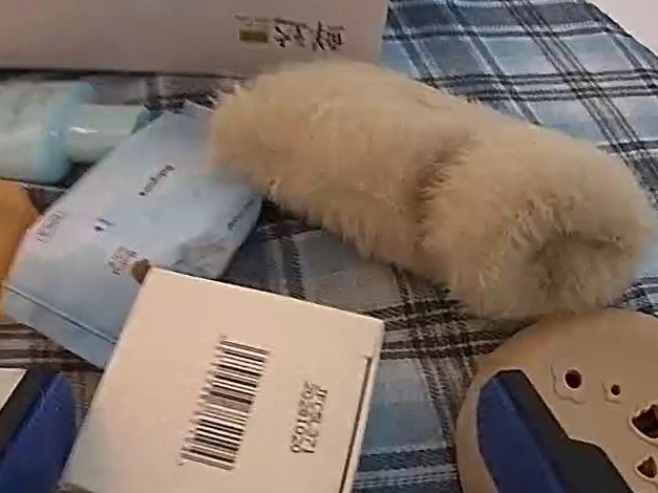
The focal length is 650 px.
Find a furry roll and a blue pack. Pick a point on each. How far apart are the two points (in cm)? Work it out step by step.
Furry roll: at (431, 177), depth ≈ 15.3 cm
Blue pack: at (138, 230), depth ≈ 15.9 cm
Gap in the image plane ≈ 7.3 cm
Depth gap = 15.9 - 15.3 = 0.6 cm
Distance = √(gap in the image plane² + depth gap²) = √(7.3² + 0.6²) = 7.3 cm
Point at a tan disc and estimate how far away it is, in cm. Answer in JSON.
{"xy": [641, 440], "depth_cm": 13.1}
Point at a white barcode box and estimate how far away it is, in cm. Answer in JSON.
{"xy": [232, 419], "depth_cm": 11.2}
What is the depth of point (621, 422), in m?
0.135
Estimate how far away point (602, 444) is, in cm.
13.2
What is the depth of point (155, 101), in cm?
22.7
